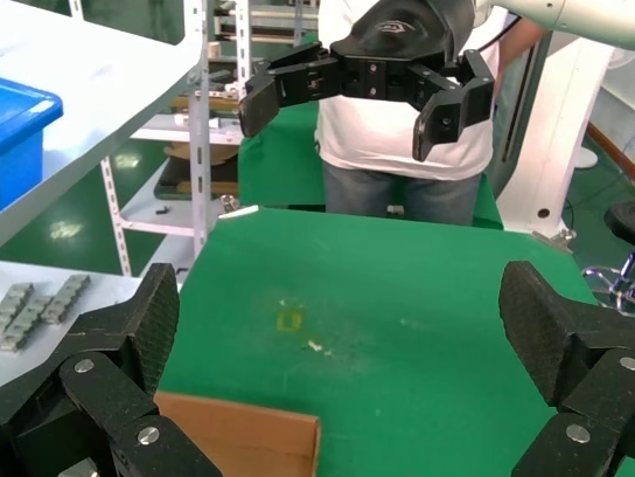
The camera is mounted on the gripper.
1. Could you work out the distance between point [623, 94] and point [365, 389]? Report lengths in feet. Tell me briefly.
Looks like 12.3 feet.
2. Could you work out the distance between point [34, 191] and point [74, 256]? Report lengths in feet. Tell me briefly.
Looks like 6.4 feet.
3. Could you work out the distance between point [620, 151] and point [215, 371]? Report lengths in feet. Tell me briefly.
Looks like 11.9 feet.
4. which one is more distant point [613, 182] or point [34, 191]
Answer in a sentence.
Point [613, 182] is further away.
